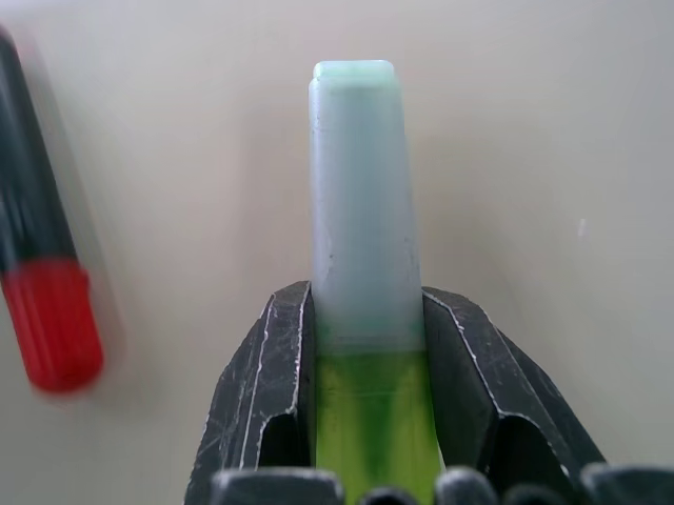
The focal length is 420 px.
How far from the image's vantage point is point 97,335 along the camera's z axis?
0.11 m

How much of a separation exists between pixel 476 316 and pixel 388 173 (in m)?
0.04

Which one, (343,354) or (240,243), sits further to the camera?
(240,243)

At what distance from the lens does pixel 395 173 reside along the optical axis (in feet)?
0.29

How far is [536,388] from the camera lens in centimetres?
6.2

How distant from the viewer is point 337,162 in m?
0.09

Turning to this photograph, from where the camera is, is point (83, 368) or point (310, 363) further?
point (83, 368)

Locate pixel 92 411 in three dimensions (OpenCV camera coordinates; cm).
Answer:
(-6.3, 4.2, 10.8)

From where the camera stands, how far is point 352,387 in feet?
0.27

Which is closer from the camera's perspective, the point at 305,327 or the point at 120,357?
the point at 305,327

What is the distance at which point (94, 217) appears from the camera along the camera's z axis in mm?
124

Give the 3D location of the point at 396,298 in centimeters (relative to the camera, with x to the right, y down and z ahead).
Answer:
(1.3, 0.9, 8.3)

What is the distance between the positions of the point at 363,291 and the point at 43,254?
9.0 cm

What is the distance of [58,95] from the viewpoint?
13.5 centimetres

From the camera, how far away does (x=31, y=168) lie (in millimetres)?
118

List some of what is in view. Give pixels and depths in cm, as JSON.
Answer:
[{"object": "highlighter", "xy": [361, 199], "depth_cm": 8.7}]

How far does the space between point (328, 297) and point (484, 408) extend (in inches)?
1.40
